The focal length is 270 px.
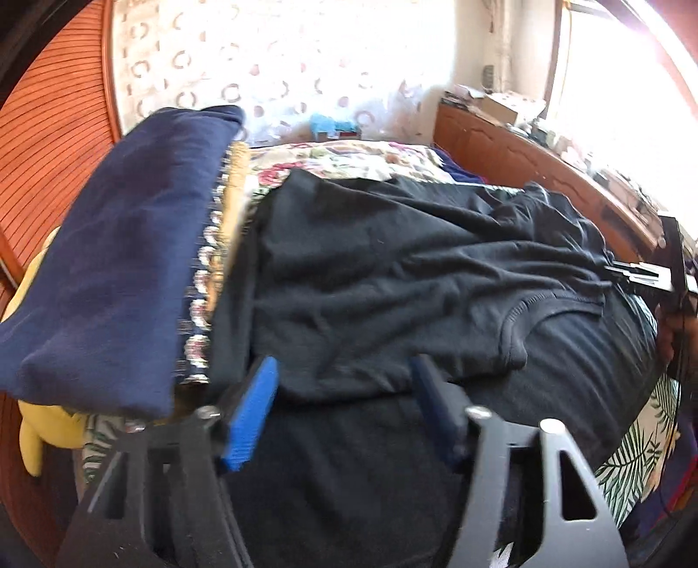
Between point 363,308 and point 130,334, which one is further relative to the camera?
point 363,308

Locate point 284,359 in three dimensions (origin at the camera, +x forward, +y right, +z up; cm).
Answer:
(15.2, -3.5, -3.8)

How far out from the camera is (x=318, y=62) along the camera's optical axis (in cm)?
130.8

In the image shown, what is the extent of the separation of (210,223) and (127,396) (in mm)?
120

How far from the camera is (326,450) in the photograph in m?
0.12

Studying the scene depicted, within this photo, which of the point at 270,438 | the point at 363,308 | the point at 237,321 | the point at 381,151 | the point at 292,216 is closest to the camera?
the point at 270,438

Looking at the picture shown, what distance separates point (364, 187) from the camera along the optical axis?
0.28 m

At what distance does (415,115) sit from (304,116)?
0.86m

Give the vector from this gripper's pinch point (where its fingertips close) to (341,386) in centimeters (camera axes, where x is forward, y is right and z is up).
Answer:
(1.6, -0.1, -1.7)

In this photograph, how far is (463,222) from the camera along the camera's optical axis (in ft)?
0.82

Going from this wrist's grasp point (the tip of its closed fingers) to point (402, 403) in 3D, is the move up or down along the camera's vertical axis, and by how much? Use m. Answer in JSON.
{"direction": "down", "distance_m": 0.028}

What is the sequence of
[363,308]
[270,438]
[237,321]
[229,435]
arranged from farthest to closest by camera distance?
[363,308], [237,321], [270,438], [229,435]

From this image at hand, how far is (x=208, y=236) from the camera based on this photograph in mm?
150

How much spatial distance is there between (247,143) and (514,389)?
2.01 m

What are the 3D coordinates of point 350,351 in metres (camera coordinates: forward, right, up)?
(0.164, 0.005, -0.035)

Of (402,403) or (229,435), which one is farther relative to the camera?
(402,403)

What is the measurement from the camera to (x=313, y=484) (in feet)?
0.37

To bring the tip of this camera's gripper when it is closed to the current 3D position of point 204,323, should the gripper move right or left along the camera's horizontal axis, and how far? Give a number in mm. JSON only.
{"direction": "left", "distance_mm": 70}

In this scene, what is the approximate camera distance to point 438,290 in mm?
200

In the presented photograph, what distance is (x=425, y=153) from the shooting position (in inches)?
47.00

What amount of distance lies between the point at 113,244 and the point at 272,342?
113 mm

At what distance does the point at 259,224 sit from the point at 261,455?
17.3cm

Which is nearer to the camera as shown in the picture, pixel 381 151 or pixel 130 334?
pixel 130 334

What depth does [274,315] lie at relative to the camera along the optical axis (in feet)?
0.56

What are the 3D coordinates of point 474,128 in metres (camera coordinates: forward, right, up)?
(1.466, 0.916, 1.164)

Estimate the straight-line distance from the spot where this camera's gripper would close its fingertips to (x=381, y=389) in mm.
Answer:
34

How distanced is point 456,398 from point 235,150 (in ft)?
0.97
